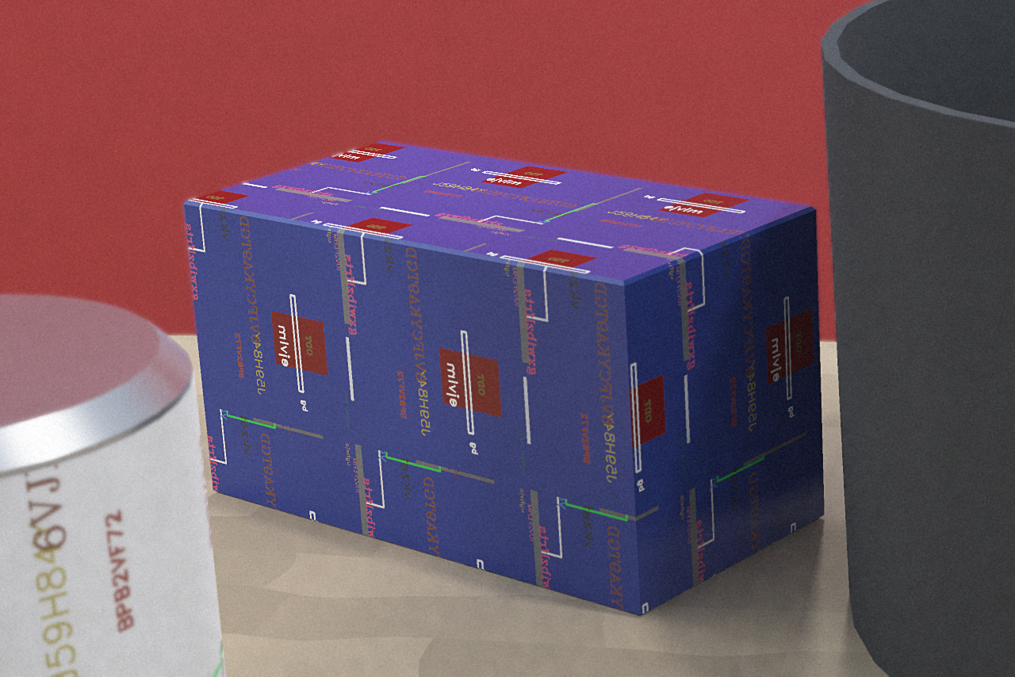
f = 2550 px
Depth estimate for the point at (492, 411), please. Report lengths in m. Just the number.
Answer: 0.531
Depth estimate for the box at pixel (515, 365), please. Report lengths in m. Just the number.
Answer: 0.523
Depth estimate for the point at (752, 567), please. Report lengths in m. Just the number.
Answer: 0.540
